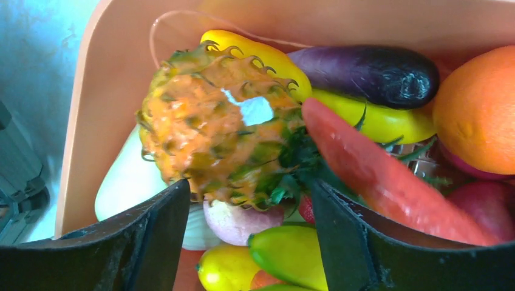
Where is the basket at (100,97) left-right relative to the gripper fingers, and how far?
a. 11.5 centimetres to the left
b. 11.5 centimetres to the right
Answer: a
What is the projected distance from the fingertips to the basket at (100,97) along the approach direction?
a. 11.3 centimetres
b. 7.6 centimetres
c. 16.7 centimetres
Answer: b
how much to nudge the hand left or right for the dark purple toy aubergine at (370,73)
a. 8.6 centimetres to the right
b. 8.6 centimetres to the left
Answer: a
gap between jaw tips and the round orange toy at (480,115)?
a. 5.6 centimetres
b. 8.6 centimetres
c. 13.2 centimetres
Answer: c
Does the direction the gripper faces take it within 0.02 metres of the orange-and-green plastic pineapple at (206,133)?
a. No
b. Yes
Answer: a
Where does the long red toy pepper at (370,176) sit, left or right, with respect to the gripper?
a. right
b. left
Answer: a
